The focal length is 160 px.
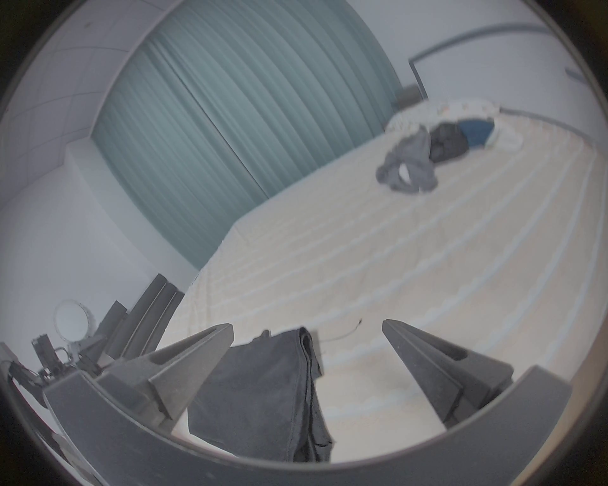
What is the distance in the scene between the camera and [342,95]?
1.101 metres

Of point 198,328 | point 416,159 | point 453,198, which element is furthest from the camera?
point 198,328

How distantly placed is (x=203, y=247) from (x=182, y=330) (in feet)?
5.736

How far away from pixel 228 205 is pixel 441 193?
181.4 cm

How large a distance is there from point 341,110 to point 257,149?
84.5 cm

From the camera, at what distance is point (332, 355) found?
0.721 ft

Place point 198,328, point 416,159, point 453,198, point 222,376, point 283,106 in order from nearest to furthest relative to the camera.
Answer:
point 222,376 < point 453,198 < point 416,159 < point 198,328 < point 283,106

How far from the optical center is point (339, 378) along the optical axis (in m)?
0.187

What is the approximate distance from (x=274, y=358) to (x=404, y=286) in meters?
0.248

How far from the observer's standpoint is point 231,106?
113.0 centimetres

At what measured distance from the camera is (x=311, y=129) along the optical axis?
4.215ft

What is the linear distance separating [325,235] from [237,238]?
694mm

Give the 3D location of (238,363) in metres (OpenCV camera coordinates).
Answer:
(-0.127, 0.237, 0.266)

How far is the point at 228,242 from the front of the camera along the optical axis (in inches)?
41.38

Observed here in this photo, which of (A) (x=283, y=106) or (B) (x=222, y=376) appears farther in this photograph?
(A) (x=283, y=106)

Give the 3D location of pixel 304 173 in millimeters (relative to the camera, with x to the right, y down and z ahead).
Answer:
(5, -674, 1515)

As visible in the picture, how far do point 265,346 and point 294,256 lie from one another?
0.260 m

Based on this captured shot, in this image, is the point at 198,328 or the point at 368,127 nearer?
the point at 198,328

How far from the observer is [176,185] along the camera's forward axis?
4.953 feet

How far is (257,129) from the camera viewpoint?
1.270 m

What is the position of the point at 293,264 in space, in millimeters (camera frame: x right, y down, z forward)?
(-29, 57, 453)

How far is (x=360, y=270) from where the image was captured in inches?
12.25
